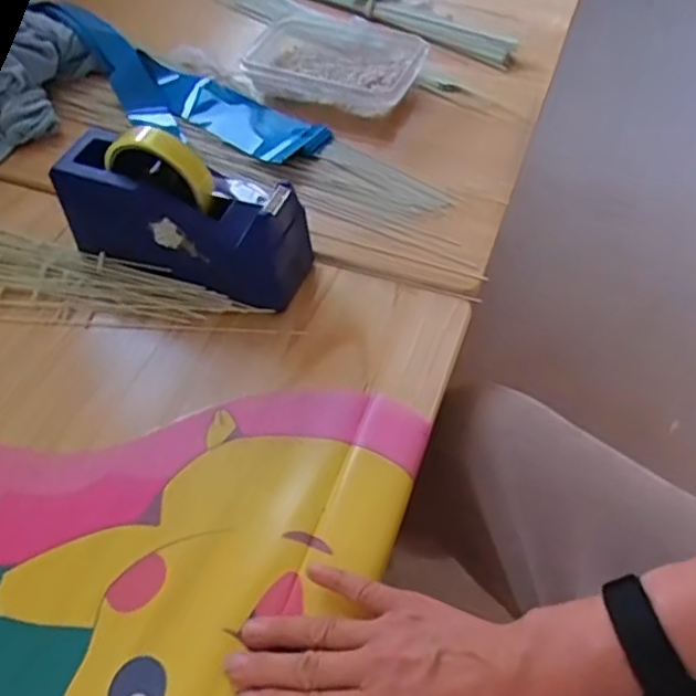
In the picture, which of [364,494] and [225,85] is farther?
[225,85]

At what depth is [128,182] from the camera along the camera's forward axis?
1.787ft

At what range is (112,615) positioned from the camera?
0.440 meters

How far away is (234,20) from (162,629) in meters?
0.709

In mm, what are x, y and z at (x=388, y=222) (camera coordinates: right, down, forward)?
(37, -115, 642)

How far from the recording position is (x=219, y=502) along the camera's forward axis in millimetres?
480

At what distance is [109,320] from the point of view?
583mm

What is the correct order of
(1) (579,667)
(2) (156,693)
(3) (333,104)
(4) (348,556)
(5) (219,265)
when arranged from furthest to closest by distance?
(3) (333,104), (5) (219,265), (4) (348,556), (2) (156,693), (1) (579,667)

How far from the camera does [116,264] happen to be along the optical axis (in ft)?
1.959

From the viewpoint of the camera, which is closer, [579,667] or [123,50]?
[579,667]

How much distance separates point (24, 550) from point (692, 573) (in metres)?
0.407

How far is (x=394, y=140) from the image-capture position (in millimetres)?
718

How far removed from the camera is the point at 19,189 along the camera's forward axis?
2.231ft

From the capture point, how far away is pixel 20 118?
27.93 inches

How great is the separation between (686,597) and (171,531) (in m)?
0.313

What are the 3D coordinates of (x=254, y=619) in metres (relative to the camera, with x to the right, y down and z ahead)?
(-0.058, 0.168, 0.434)

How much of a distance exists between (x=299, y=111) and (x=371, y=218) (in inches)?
6.90

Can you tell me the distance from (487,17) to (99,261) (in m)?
0.566

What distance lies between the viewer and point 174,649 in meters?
0.426

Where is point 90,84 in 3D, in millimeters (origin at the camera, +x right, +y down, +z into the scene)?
(-283, -290, 770)

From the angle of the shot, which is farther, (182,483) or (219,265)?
(219,265)

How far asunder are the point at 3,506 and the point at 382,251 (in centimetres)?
36.0

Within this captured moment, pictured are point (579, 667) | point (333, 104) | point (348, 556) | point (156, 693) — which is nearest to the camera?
point (579, 667)
